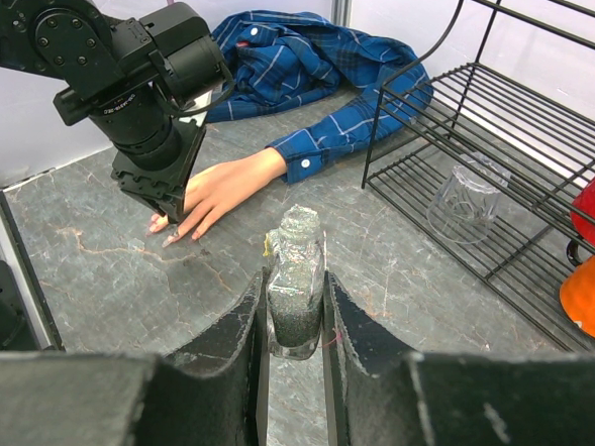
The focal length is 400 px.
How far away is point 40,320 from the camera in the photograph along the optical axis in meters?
0.448

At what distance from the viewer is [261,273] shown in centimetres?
14.2

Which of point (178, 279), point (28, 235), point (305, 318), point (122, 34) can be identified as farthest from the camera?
point (28, 235)

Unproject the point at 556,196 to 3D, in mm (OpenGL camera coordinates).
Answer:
(238, 25, -357)

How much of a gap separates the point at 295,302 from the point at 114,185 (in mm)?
556

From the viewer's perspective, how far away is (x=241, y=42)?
67.6 centimetres

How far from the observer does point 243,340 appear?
8.7cm

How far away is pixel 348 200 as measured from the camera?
0.573 metres

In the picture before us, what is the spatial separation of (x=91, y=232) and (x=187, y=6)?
34.3 centimetres

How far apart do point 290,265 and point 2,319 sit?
0.424 meters

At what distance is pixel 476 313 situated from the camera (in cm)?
45.6

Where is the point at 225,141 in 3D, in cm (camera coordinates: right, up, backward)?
(-11.9, 13.5, -66.1)

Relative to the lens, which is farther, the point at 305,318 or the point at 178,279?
the point at 178,279

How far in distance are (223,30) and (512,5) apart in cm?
45.7

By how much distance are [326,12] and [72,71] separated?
0.705 metres

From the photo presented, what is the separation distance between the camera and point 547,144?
1.949ft

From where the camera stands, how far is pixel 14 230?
0.537 metres

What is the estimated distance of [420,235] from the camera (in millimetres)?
531

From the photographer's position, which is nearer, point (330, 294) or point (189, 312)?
point (330, 294)

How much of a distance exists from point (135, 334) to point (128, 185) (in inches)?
6.59

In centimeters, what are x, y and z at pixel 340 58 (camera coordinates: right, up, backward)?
(7.5, 28.5, -68.2)

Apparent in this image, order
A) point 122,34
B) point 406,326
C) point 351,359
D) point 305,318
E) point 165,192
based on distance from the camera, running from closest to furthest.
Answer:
1. point 351,359
2. point 305,318
3. point 122,34
4. point 165,192
5. point 406,326

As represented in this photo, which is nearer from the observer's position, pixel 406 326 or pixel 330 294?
pixel 330 294
